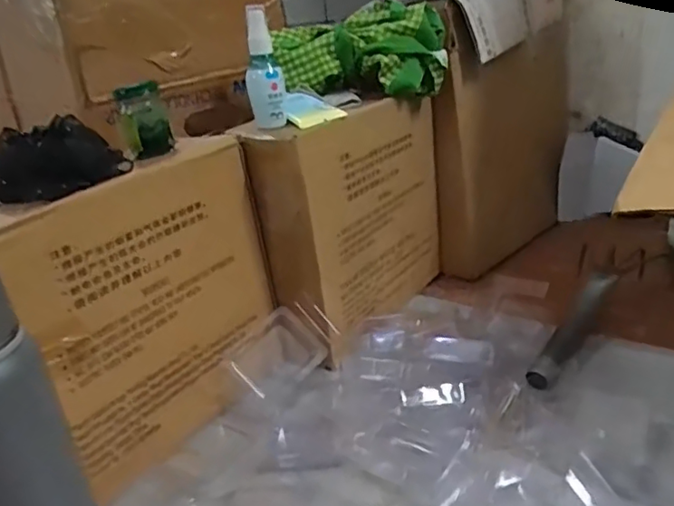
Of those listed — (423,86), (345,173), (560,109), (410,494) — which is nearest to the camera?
(410,494)

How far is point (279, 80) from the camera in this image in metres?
0.619

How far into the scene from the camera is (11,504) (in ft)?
1.393

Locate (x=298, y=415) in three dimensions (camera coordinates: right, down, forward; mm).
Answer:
(-40, 168, 613)

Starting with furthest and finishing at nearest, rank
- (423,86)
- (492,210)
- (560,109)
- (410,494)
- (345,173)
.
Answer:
(560,109) → (492,210) → (423,86) → (345,173) → (410,494)

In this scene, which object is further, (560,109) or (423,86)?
(560,109)

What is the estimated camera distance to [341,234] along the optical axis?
663mm

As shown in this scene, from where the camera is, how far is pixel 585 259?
83.4 cm

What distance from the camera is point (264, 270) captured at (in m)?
0.660

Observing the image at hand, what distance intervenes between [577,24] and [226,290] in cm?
73.9

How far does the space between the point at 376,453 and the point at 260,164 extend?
31.4 centimetres

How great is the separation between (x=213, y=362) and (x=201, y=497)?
13.8 cm

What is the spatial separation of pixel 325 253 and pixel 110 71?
35.0 centimetres

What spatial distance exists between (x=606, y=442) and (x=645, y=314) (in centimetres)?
25.9

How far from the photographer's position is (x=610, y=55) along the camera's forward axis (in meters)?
0.979

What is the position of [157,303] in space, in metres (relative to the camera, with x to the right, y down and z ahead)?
(-0.167, 0.047, 0.554)

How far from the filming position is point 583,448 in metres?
0.513

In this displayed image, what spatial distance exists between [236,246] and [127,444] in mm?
217

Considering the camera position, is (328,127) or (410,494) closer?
(410,494)

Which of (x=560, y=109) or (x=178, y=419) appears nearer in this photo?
(x=178, y=419)

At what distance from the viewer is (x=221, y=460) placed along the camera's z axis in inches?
22.47

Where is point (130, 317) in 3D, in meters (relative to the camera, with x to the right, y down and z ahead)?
(-0.184, 0.057, 0.531)

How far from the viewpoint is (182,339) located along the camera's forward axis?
58.9 cm
